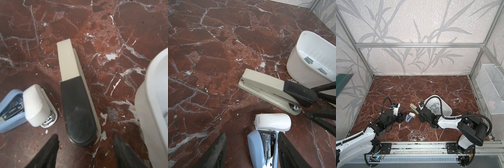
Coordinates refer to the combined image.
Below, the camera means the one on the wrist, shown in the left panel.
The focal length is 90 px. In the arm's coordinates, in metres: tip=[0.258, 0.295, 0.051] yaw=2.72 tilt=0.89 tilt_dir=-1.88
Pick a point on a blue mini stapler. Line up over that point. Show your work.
Blue mini stapler: at (15, 112)
Going straight down, the gripper lands at: (83, 138)
Gap right in the image ≈ -0.102 m
Gap up in the image ≈ 0.029 m
Image right, in the arm's axes = (cos(yaw), sin(yaw)) = (cos(2.72), sin(2.72)) = (-0.912, 0.409)
Image up, in the arm's axes = (-sin(yaw), cos(yaw)) = (-0.409, -0.912)
Move = gap right × image right + gap up × image up = -0.102 × (-0.912, 0.409) + 0.029 × (-0.409, -0.912) = (0.081, -0.068) m
Target = tip + move = (0.258, 0.295) + (0.081, -0.068) = (0.339, 0.227) m
Length of the move = √(0.081² + (-0.068)²) = 0.106 m
Lined up before moving (within 0.02 m)? 0.106 ≥ 0.02, so no
